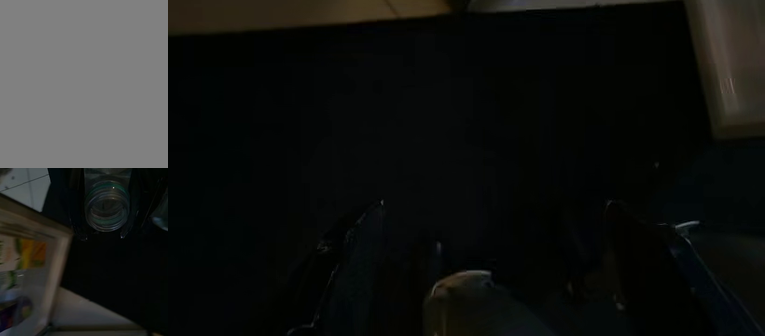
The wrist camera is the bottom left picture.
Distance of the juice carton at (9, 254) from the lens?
12.8 in
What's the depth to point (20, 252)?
13.9 in
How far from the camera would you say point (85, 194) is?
3.3 in
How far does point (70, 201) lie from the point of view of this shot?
3.0 in
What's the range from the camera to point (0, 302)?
14.6 in
